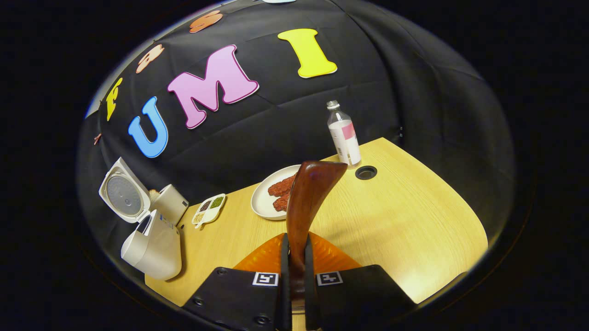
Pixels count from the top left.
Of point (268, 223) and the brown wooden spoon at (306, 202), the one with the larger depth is point (268, 223).
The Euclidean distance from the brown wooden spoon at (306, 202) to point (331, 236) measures 17.8 cm.
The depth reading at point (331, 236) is 22.4 cm.
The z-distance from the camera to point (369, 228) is 20.4 cm.
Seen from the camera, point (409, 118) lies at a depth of 48.8 cm.
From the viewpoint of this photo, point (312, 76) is 43.7 cm away.
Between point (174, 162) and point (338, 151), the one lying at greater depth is point (174, 162).
